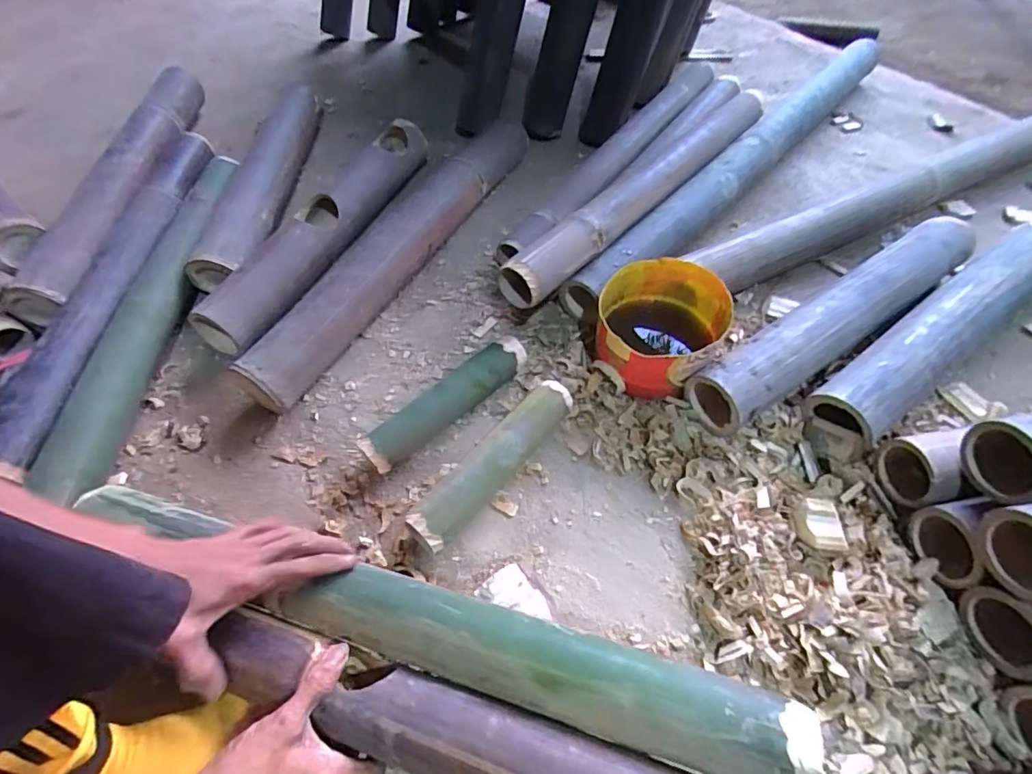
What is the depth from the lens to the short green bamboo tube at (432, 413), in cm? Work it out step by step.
Opposite edges: (369, 460), (521, 345)
Real span parallel to the image plane ≈ 22.9 cm
Span in pixels = √((521 - 369)² + (460 - 345)²) = 191 px
Focal length ≈ 510 px
Depth = focal length · real span / span in pixels = 510 · 22.9 / 191 = 61.1 cm
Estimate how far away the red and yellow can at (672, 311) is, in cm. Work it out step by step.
Opposite edges: (663, 257), (663, 398)
Real span parallel to the image plane ≈ 17.4 cm
Span in pixels = 398 - 257 = 141 px
Depth = focal length · real span / span in pixels = 510 · 17.4 / 141 = 62.9 cm
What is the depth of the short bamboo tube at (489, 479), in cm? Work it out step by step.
Opposite edges: (415, 539), (567, 388)
Real span parallel to the image plane ≈ 23.7 cm
Span in pixels = √((567 - 415)² + (539 - 388)²) = 214 px
Depth = focal length · real span / span in pixels = 510 · 23.7 / 214 = 56.5 cm
